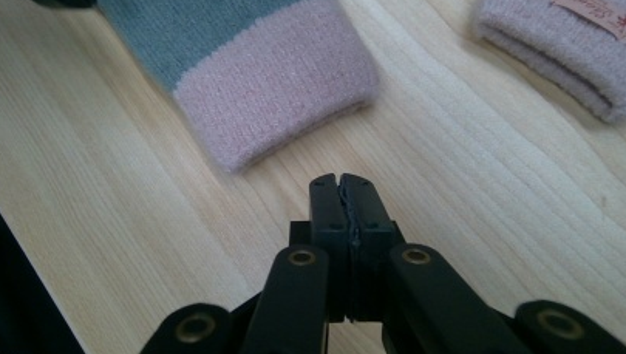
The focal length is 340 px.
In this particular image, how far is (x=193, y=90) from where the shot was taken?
5.86 inches

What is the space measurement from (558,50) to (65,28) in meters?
0.234

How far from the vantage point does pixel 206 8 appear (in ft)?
0.511

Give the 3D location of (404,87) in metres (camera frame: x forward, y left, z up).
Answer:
(0.153, -0.041, 0.041)

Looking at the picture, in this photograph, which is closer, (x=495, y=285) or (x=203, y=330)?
(x=203, y=330)

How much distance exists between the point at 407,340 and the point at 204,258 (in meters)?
0.112

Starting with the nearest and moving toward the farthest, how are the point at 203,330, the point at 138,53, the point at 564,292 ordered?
the point at 203,330 < the point at 564,292 < the point at 138,53

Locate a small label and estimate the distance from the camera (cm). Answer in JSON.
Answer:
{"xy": [598, 11], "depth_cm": 12.9}

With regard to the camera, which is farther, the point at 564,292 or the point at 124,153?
the point at 124,153

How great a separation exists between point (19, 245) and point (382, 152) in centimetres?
18.7

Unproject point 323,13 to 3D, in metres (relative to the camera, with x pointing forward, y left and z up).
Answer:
(0.147, -0.005, 0.072)

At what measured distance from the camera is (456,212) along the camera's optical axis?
145 millimetres

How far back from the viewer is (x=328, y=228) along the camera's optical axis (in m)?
0.079

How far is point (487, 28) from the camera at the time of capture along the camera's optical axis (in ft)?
0.467

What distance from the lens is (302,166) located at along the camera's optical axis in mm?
154

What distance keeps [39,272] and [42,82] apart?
0.098m

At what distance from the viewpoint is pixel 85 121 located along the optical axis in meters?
0.169

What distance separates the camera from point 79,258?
16.0 centimetres
